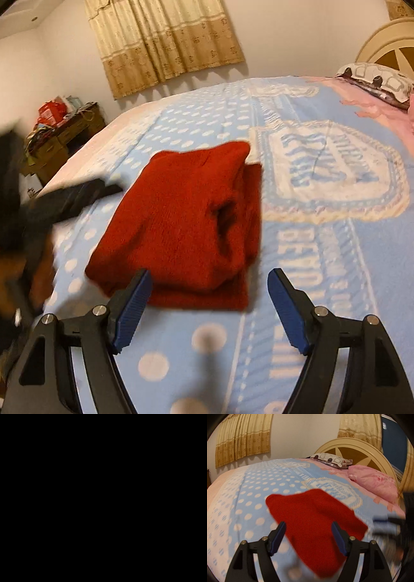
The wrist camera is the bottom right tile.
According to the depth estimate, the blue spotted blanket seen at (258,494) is 32 cm from the camera.
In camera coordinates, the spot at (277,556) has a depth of 14 cm.
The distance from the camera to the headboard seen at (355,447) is 79 cm.
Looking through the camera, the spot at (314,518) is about 19 cm away.
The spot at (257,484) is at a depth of 38 cm.
